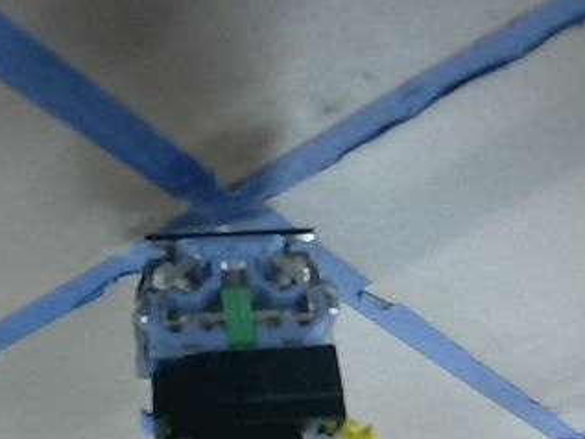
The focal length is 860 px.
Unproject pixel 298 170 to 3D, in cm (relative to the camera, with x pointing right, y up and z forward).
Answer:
(0.1, 0.9, 16.9)

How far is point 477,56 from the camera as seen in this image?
0.154 m

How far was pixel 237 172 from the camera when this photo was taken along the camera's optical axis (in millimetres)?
166

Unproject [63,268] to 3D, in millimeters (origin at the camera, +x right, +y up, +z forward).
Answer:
(-48, -10, 179)

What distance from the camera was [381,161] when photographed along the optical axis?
17.3cm

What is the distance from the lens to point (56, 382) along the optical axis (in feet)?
0.732

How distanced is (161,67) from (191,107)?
11mm

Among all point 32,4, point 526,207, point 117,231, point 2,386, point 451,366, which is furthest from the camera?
point 451,366

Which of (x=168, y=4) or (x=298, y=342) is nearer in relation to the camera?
(x=168, y=4)

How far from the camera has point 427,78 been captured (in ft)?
0.511

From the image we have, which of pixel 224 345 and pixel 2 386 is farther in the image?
pixel 2 386

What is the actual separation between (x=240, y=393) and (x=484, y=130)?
71 millimetres

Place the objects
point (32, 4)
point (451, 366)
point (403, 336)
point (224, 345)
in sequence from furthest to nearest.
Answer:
1. point (451, 366)
2. point (403, 336)
3. point (224, 345)
4. point (32, 4)

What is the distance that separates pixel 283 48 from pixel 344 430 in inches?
2.82

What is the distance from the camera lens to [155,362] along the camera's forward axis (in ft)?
0.486

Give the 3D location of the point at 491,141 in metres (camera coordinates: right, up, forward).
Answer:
(0.038, 0.015, 0.175)

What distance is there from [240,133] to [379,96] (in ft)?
0.082

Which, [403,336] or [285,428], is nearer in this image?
[285,428]

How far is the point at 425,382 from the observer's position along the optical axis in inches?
10.82

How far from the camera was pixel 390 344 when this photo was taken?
0.804 feet

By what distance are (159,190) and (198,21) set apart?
0.042 meters

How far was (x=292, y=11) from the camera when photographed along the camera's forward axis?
136 millimetres

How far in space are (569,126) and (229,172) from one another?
6.7cm
